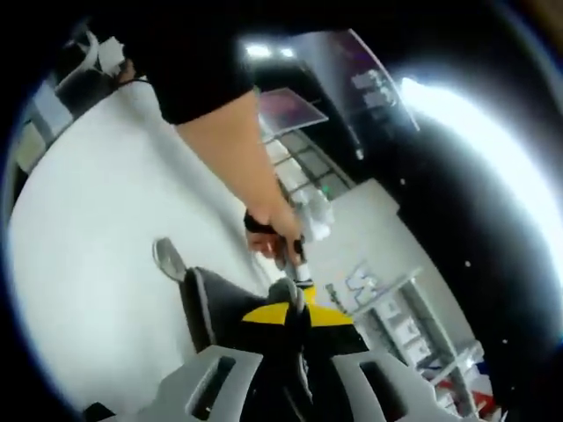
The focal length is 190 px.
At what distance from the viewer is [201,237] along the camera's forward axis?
0.635 feet

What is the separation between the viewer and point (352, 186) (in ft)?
12.030

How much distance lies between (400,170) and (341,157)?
1624 millimetres

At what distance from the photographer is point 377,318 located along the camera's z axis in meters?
2.201

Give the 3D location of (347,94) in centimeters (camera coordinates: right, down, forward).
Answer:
(19.9, -46.4, 56.2)

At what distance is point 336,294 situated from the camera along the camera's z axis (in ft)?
8.271

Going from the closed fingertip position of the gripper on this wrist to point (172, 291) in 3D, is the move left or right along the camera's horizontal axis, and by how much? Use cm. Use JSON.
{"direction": "left", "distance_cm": 9.5}

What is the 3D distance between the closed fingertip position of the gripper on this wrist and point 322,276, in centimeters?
270.9

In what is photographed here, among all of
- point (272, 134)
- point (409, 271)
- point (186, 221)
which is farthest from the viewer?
point (409, 271)

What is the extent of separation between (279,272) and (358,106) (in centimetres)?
64.6

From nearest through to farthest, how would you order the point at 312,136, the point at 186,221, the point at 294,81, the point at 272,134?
the point at 186,221 < the point at 272,134 < the point at 294,81 < the point at 312,136

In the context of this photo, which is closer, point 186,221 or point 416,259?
point 186,221

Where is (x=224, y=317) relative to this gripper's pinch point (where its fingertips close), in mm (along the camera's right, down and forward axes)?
(-66, 23, 0)

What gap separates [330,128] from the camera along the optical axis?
13.199ft

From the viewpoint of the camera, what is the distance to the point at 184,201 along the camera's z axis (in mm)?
195

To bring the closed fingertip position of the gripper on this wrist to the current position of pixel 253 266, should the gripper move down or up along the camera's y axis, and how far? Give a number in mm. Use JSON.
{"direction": "down", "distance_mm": 34}

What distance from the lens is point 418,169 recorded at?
88.58 inches

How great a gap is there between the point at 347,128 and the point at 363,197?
2663 mm

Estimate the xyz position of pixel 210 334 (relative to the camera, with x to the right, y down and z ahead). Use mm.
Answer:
(-57, 79, 101)

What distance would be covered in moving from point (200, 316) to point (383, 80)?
89.7cm

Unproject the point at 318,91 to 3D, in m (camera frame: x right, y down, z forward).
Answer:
(0.092, -0.480, 0.582)

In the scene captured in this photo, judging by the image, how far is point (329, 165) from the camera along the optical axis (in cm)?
411.9

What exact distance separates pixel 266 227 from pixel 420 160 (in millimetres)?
2740

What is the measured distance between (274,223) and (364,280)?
8.664ft

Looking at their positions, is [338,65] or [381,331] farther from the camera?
[381,331]

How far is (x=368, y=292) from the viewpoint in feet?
7.995

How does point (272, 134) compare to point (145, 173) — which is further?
point (272, 134)
